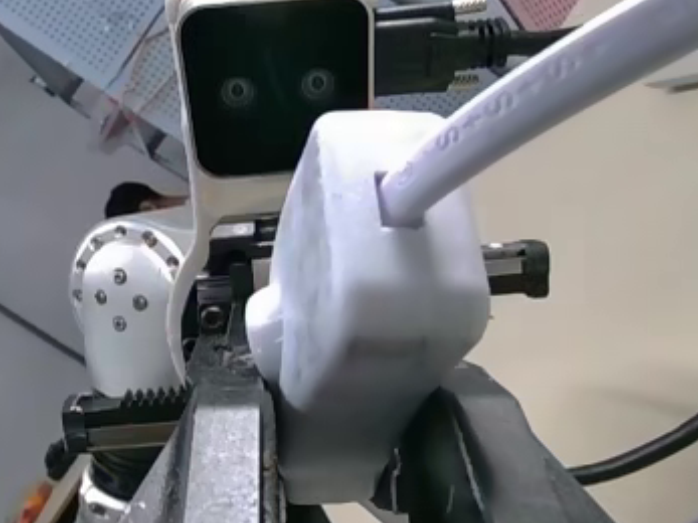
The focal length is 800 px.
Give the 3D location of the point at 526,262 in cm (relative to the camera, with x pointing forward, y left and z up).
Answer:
(17.9, -3.8, 0.0)

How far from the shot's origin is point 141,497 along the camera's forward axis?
0.067 metres

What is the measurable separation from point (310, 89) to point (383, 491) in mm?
105

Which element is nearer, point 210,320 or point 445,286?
point 445,286

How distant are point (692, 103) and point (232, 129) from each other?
14.88 inches

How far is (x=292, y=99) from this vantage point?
180 mm

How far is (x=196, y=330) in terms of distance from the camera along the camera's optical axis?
0.187 metres

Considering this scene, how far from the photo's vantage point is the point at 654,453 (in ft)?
0.793

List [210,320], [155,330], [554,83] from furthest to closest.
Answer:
[155,330], [210,320], [554,83]

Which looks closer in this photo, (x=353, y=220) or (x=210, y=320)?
(x=353, y=220)

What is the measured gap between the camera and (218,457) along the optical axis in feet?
0.222

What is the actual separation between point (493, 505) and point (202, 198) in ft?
0.436

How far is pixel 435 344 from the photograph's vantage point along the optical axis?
7.2cm

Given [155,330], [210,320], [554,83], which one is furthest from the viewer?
[155,330]

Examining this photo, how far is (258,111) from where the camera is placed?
18.0 cm

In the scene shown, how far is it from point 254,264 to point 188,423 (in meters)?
0.103

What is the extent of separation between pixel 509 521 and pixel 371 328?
0.020 meters

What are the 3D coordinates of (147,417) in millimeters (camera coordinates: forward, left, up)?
(165, 43, -33)

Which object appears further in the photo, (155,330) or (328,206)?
(155,330)

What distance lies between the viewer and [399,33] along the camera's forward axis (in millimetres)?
194

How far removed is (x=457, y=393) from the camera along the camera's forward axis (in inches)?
3.13

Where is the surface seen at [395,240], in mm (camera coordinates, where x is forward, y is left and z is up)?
(71, -4, 2)

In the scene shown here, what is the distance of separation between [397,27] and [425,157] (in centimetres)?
13.5
